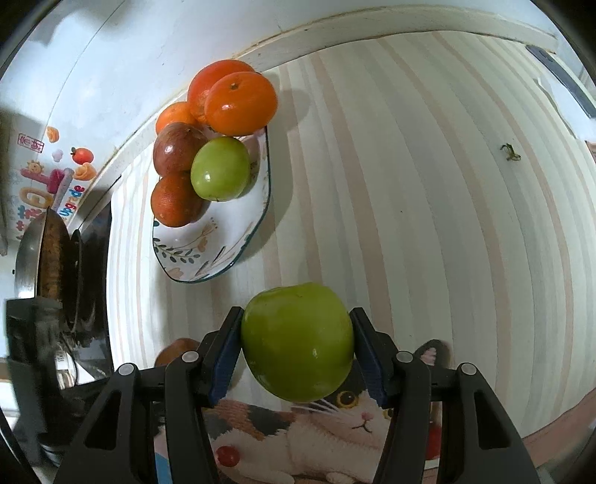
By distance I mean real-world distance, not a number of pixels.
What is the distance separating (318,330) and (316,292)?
0.02 meters

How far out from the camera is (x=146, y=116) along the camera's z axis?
0.28m

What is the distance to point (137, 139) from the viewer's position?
30.6cm

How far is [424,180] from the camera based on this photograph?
15.1 centimetres

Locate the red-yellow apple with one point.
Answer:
(177, 349)

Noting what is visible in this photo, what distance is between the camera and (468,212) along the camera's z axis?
0.13 metres

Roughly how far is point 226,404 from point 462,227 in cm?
25.9

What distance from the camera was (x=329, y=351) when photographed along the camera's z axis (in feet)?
0.28

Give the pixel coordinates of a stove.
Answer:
[93,285]

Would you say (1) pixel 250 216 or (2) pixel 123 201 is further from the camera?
(2) pixel 123 201

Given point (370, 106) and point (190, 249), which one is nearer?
point (370, 106)

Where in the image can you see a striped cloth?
(410, 185)

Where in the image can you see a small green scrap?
(510, 153)

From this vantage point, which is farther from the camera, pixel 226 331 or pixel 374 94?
pixel 374 94

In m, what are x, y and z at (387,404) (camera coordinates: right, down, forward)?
(0.031, 0.051, 0.060)

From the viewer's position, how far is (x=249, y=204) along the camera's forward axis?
0.20 meters

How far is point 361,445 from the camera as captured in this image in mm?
131

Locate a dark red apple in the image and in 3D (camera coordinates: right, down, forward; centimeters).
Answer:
(178, 149), at (-11.6, -10.3, 18.9)

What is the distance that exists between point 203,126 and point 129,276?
0.802 feet

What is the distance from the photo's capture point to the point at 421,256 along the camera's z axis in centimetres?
14.5

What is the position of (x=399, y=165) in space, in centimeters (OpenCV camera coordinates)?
(8.2, -7.0, 16.1)

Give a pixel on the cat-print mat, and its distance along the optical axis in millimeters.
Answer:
(335, 427), 144 millimeters

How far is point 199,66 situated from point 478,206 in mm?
369
